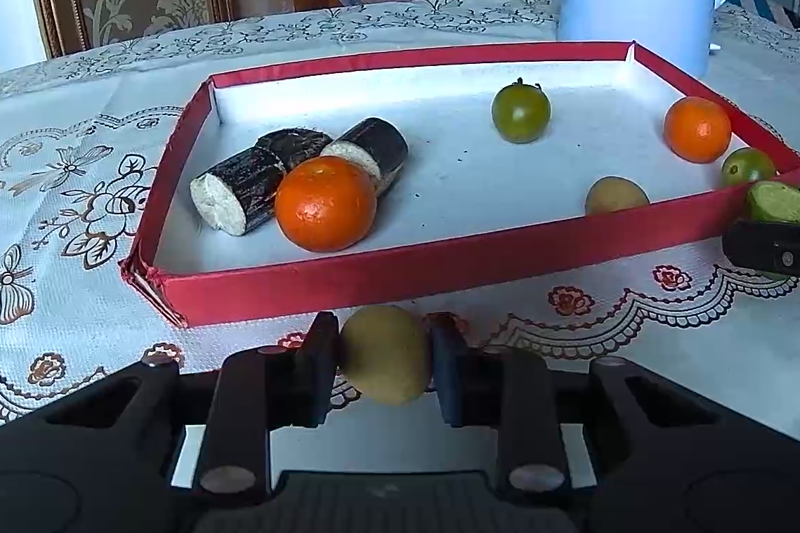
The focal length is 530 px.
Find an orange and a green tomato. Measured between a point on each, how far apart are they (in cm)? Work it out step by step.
Orange: pixel (327, 199), depth ≈ 21.2 cm
Green tomato: pixel (519, 110), depth ≈ 28.4 cm
Offset in the image plane ≈ 11.0 cm
Depth offset = 28.4 - 21.2 = 7.2 cm
Total distance = √(offset in the image plane² + depth offset²) = √(11.0² + 7.2²) = 13.1 cm
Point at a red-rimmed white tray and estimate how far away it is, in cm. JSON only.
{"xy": [476, 208], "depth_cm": 25.1}
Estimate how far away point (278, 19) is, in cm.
58.3
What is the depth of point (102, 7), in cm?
79.7
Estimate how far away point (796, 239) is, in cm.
14.4
